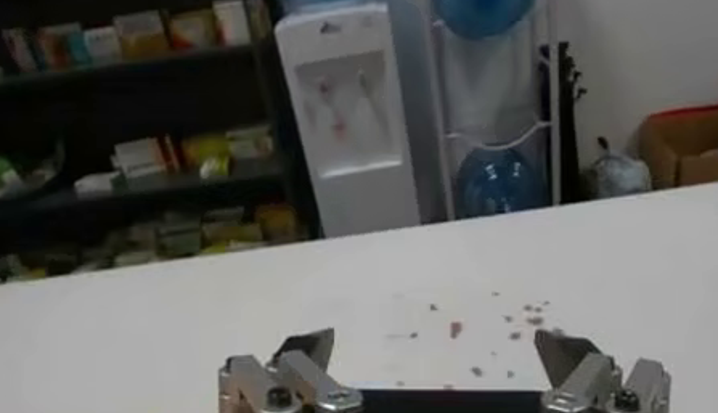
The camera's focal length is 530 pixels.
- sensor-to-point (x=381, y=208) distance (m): 1.6
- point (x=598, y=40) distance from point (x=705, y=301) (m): 1.6
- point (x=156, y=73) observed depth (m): 1.8
